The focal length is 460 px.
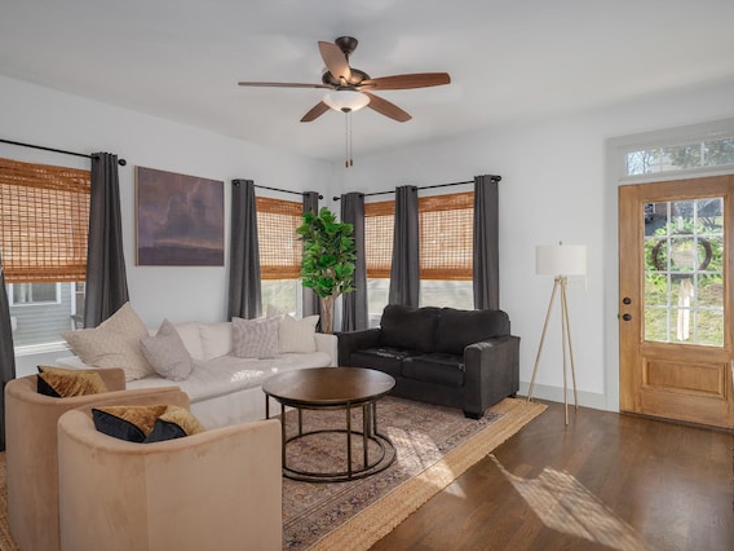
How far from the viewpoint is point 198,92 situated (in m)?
3.86

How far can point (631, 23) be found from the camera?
9.26 ft

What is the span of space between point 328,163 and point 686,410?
4976 millimetres

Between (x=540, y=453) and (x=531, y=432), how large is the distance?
1.41 feet

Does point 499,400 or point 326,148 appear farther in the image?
point 326,148

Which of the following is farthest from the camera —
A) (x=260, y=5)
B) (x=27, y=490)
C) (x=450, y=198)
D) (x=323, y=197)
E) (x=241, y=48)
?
(x=323, y=197)

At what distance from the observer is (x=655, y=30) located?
2905 millimetres

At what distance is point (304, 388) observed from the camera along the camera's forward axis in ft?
10.2

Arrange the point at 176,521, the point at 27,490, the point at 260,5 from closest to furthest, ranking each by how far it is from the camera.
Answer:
the point at 176,521 < the point at 27,490 < the point at 260,5

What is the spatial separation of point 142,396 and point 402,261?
3.76 metres

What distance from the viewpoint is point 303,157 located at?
240 inches

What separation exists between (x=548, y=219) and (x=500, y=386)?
5.85ft

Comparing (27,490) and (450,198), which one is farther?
(450,198)

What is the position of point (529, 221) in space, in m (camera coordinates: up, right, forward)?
(0.57, 1.72, 4.88)

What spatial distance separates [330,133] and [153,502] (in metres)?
4.32

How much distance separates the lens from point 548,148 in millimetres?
4733

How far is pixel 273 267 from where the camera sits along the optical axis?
5.69 m

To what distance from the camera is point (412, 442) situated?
3.50 m

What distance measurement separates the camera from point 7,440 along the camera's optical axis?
7.41 ft

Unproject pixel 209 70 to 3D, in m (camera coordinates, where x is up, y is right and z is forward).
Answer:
(1.54, -1.18, 3.44)

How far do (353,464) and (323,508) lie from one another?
56 cm

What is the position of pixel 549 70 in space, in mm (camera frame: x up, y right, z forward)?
(1553, 1385, 3486)

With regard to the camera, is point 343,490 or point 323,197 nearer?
point 343,490
